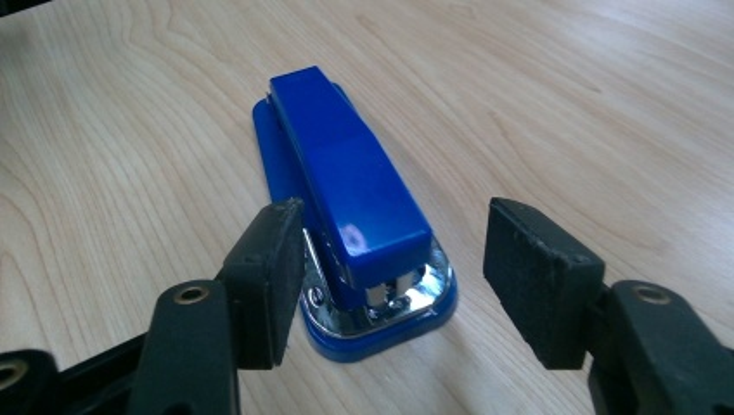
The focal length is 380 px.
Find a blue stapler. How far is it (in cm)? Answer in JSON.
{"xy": [357, 210], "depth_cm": 10.3}
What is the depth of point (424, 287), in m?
0.132
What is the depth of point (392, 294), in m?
0.129
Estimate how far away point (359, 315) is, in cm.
12.8
